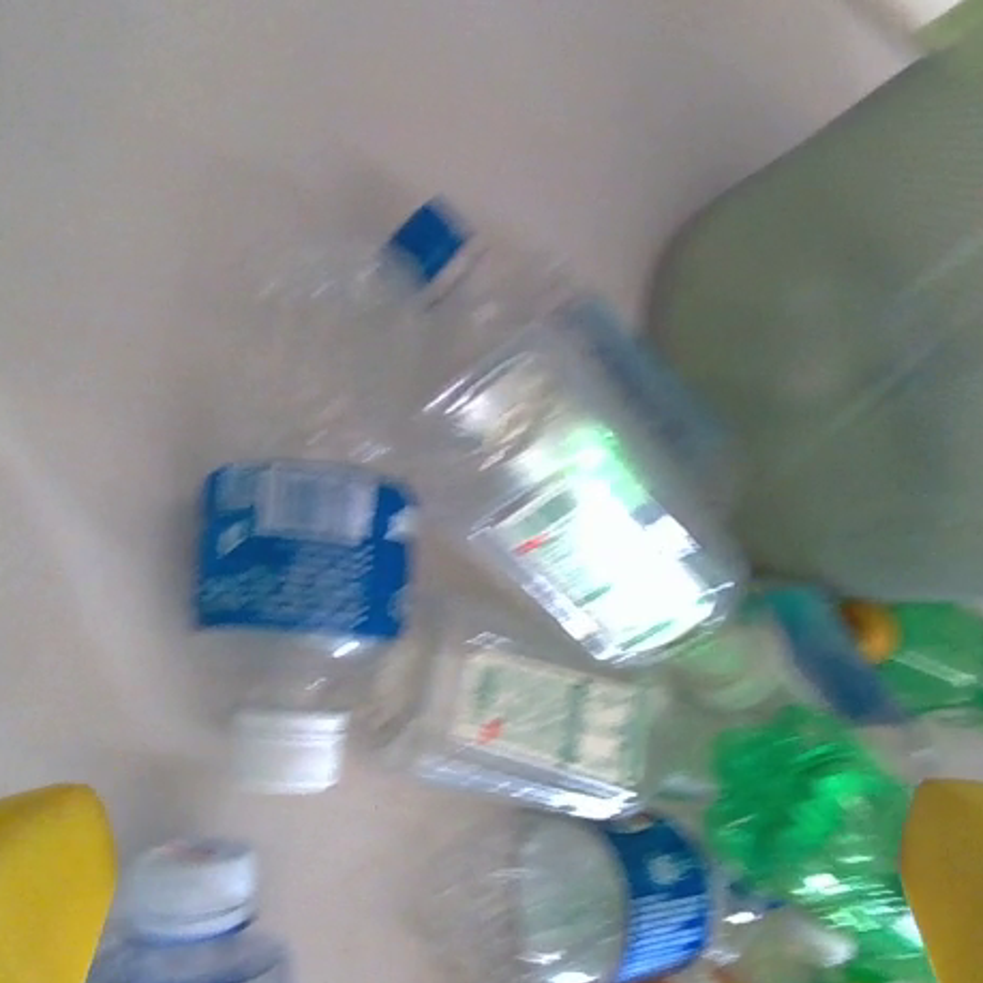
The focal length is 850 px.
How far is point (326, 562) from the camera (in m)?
0.226
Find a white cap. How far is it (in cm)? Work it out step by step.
Pixel: (283, 750)
Endpoints: (235, 749), (342, 754)
Size in the image = √((342 − 235)² + (754 − 749)²) = 107 px
Actual size ≈ 3.0 cm
Distance from the camera = focal length × actual size / size in the image = 850 × 3.0 / 107 = 23.8 cm
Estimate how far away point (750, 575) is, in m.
0.385
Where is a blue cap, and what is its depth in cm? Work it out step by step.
Pixel: (431, 236)
Endpoints: (409, 217), (450, 258)
Size in the image = √((450 − 409)² + (258 − 217)²) = 58 px
Actual size ≈ 1.9 cm
Distance from the camera = focal length × actual size / size in the image = 850 × 1.9 / 58 = 27.8 cm
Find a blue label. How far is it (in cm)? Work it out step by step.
Pixel: (303, 536)
Endpoints: (202, 540), (409, 553)
Size in the image = √((409 − 202)² + (553 − 540)²) = 207 px
Actual size ≈ 5.7 cm
Distance from the camera = focal length × actual size / size in the image = 850 × 5.7 / 207 = 23.4 cm
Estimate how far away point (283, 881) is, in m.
0.268
